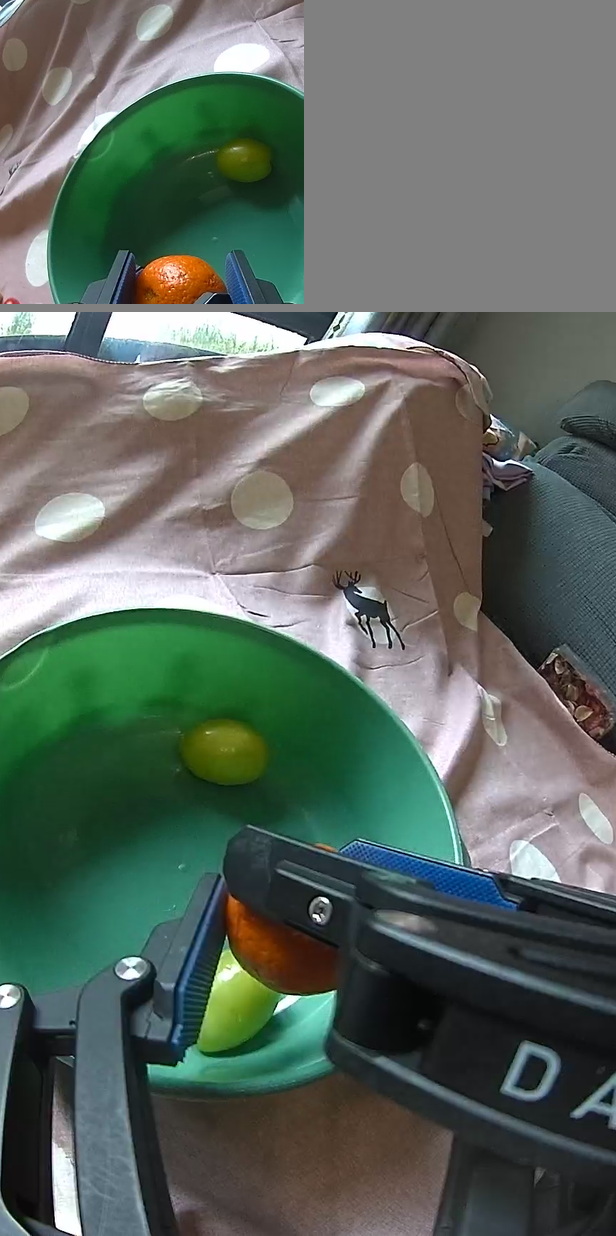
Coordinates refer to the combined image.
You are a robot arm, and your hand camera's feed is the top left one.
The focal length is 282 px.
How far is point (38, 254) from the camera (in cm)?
30.5
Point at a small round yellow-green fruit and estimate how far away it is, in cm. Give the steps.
Pixel: (245, 159)
Edge pixels: (215, 160), (271, 160)
Size in pixels = 271 − 215 = 56 px
Real size ≈ 4.4 cm
Distance = focal length × real size / size in pixels = 282 × 4.4 / 56 = 22.2 cm
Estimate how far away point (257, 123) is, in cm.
20.3
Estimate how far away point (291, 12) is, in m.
0.294
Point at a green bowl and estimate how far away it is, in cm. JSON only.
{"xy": [205, 82], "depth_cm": 19.7}
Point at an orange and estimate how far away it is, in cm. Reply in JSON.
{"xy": [177, 292], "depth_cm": 9.8}
